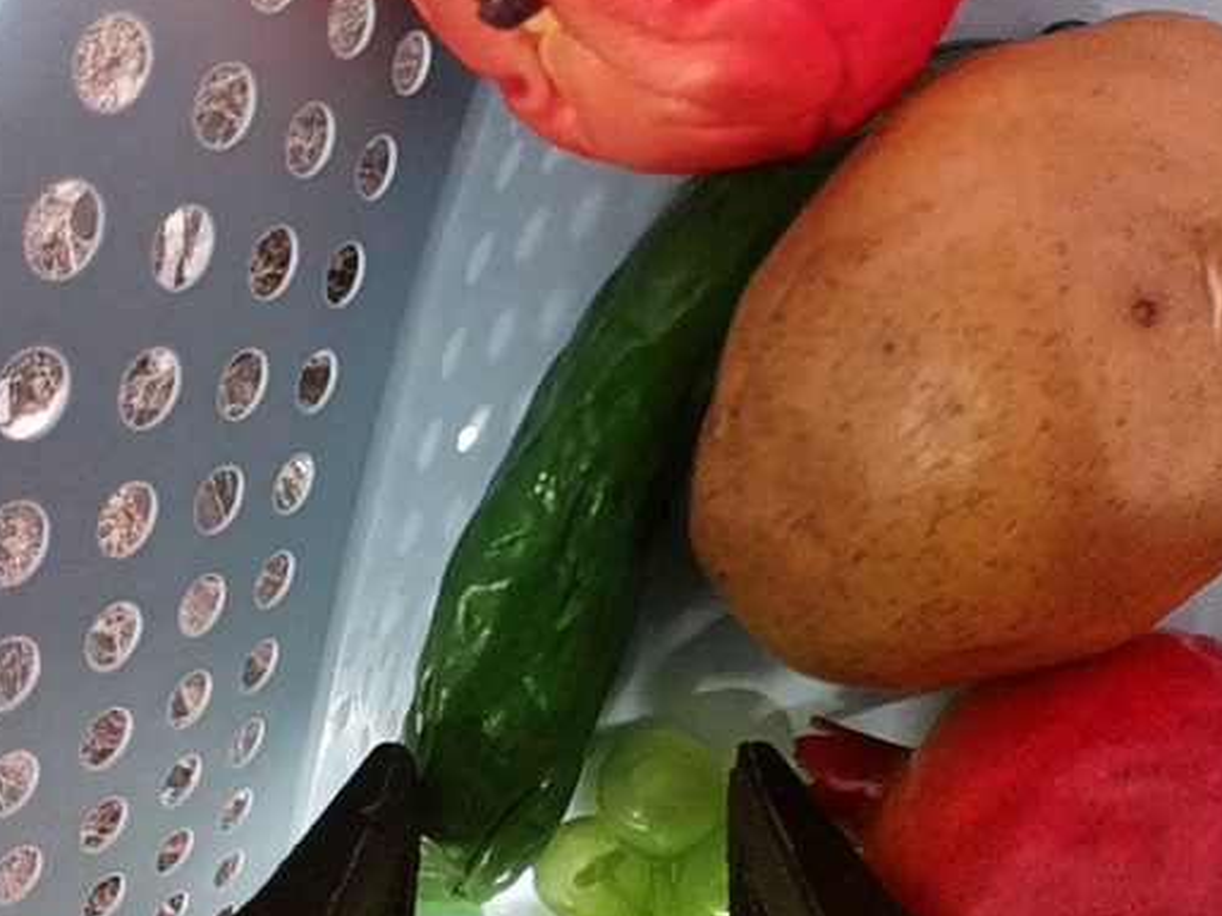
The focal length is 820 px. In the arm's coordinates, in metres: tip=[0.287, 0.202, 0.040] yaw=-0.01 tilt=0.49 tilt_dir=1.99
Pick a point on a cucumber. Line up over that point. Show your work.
Cucumber: at (539, 594)
Spot straight below the gripper: (580, 773)
Offset right in the picture ≈ -0.003 m
Offset up in the picture ≈ 0.026 m
Picture right, in the arm's axes = (cos(yaw), sin(yaw)) = (cos(-0.01), sin(-0.01)) = (1.000, -0.010)
Picture up, in the arm's axes = (-sin(yaw), cos(yaw)) = (0.010, 1.000)
Move = offset right * picture right + offset up * picture up = -0.003 * (1.000, -0.010) + 0.026 * (0.010, 1.000) = (-0.003, 0.026) m
Goal = tip + move = (0.287, 0.202) + (-0.003, 0.026) = (0.284, 0.228) m
Length of the move = sqrt((-0.003)^2 + 0.026^2) = 0.026 m
Lined up already (within 0.02 m)? 0.026 >= 0.02, so no
